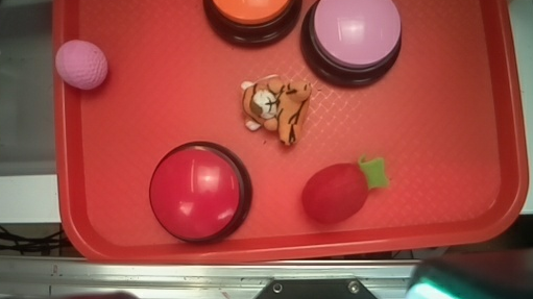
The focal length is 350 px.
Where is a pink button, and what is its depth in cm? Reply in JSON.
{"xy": [354, 30], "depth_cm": 27.5}
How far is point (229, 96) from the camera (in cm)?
30.3
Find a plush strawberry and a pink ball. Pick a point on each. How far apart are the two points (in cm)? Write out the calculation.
Plush strawberry: pixel (337, 192), depth ≈ 26.4 cm
Pink ball: pixel (80, 65), depth ≈ 27.2 cm
Difference in the image plane ≈ 23.2 cm
Depth difference = 27.2 - 26.4 = 0.8 cm
Distance = √(difference in the image plane² + depth difference²) = √(23.2² + 0.8²) = 23.2 cm
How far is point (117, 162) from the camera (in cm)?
29.8
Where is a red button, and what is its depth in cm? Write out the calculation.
Location: (199, 192)
Edge pixels: (149, 192), (251, 192)
Apparent span = 251 - 149 = 102 px
Physical span ≈ 8.2 cm
Distance from the camera = focal length · physical span / apparent span = 350 · 8.2 / 102 = 28.1 cm
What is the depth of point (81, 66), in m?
0.272
